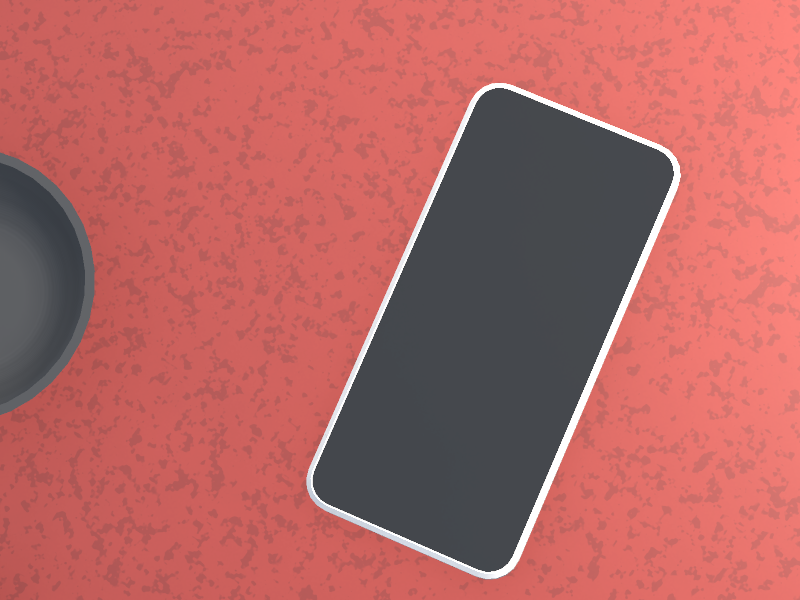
**Question:** please estimate depth for the phone seen at [493, 330]
**Answer:** around 70.0cm

**Question:** Does pixel [71, 541] lie beyond 100cm of the camera?
**Answer:** no

**Question:** Judging from the image, how far is pixel [586, 315] from the phone seen at [493, 330]?
**Answer:** around 2.9cm

**Question:** How far into the scene is pixel [586, 315], counting from the camera?
**Answer:** around 69.8cm

**Question:** At what distance from the camera does pixel [493, 118] appear?
**Answer:** around 71.0cm

